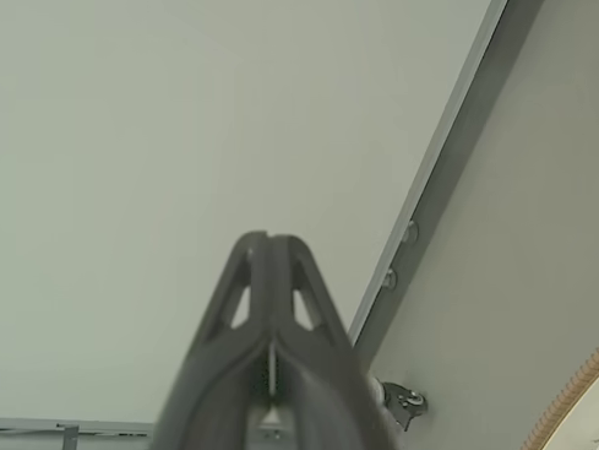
- Estimate the distance between the camera and the spot at pixel column 366, row 152. (Unit: inches) Number only.
= 31
- Estimate the distance between the camera and the spot at pixel column 495, row 386. (Unit: inches) Number only.
= 29
- Estimate the distance between the camera and the spot at pixel column 304, row 0. (Unit: inches) Number only.
= 26
- Estimate the distance between the camera and the spot at pixel column 103, row 0. (Unit: inches) Number only.
= 24
